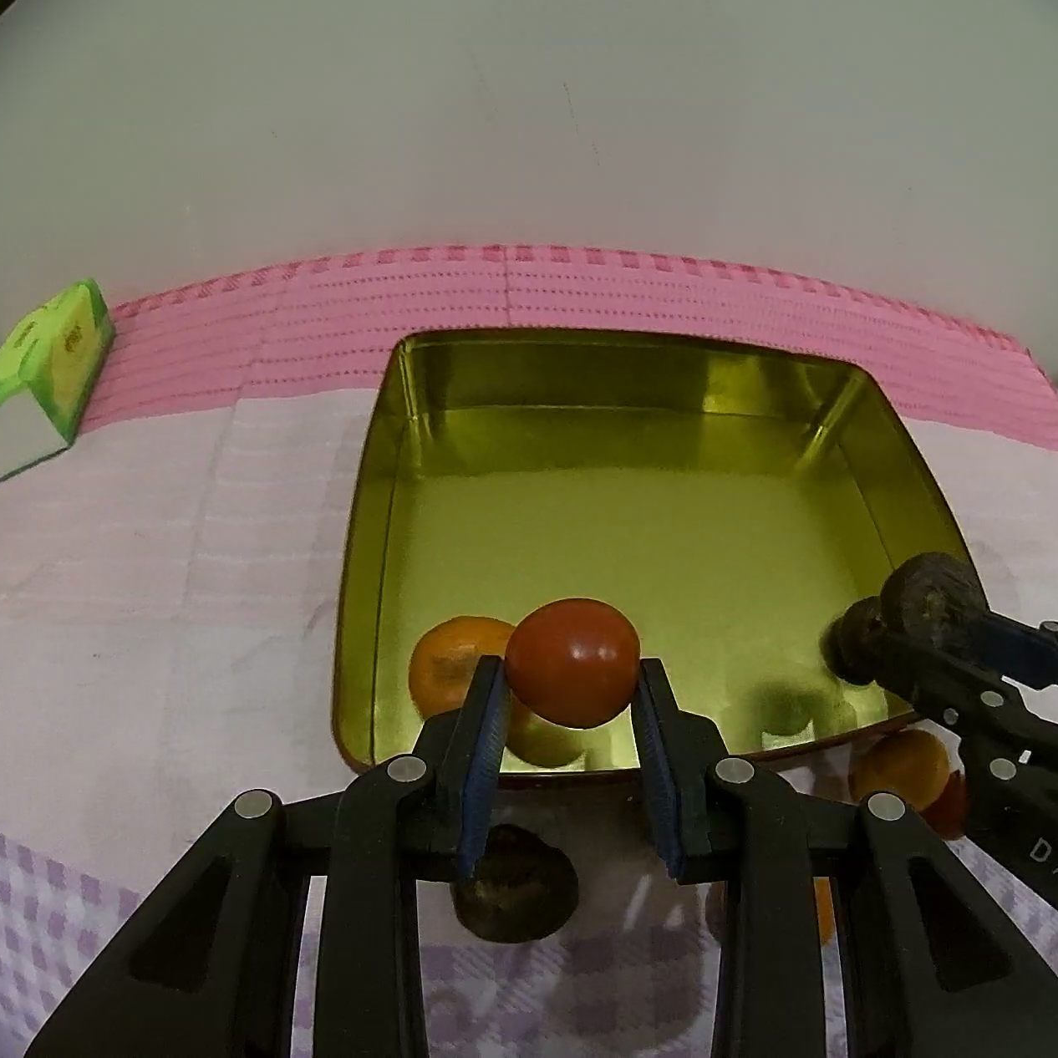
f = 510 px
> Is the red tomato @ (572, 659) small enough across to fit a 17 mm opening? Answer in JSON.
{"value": false}
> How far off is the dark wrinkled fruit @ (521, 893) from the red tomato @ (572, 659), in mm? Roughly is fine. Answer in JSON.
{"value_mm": 75}
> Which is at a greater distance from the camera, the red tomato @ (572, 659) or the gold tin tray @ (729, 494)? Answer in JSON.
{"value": "gold tin tray"}
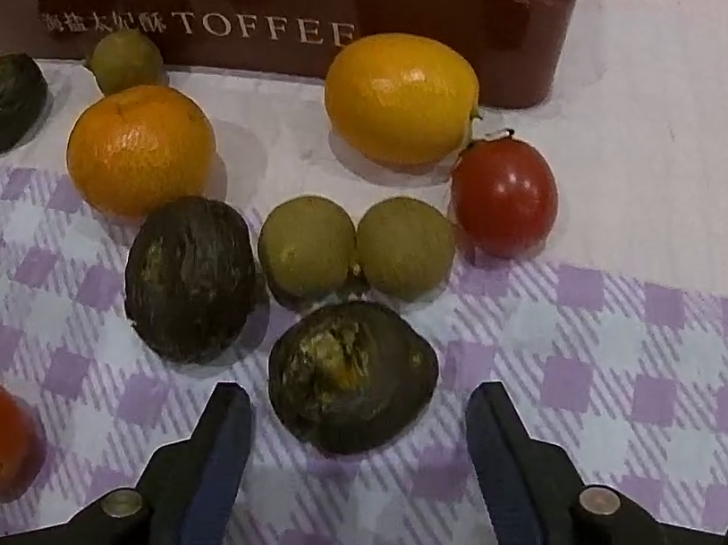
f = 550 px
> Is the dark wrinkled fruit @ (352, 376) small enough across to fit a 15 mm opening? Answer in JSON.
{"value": false}
